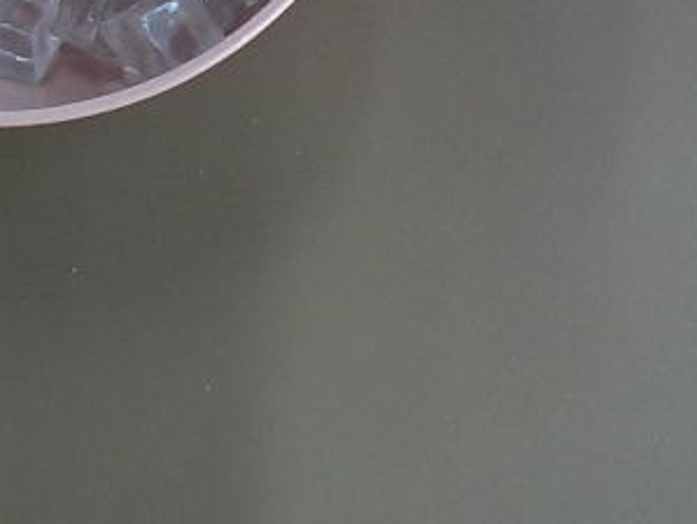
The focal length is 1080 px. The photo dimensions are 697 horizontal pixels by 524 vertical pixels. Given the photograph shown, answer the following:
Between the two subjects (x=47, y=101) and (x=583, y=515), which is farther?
(x=583, y=515)

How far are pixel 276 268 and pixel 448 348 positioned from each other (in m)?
0.062

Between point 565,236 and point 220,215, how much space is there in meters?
0.113

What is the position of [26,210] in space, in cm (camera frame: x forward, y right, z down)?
(35.4, -10.4, -1.7)

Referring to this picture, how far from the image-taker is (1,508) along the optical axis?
1.172 feet

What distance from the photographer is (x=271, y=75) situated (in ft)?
1.150

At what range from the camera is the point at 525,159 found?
34.9 centimetres

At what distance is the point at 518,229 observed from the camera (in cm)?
35.0

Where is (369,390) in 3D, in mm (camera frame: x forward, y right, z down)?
(353, 7, 41)

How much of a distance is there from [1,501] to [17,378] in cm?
4.0

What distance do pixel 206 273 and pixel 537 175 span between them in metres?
0.112

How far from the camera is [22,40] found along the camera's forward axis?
0.307 meters

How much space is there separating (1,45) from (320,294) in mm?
124

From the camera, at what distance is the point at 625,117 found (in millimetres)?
348

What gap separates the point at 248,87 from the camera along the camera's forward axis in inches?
13.81

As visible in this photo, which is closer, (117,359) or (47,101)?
(47,101)

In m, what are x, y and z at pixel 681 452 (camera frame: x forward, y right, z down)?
(0.351, 0.108, 0.062)

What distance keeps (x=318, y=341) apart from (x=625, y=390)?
0.332ft

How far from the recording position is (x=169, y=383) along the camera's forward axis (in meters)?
0.355

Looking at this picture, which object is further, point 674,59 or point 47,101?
point 674,59

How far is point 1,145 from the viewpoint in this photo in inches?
13.92
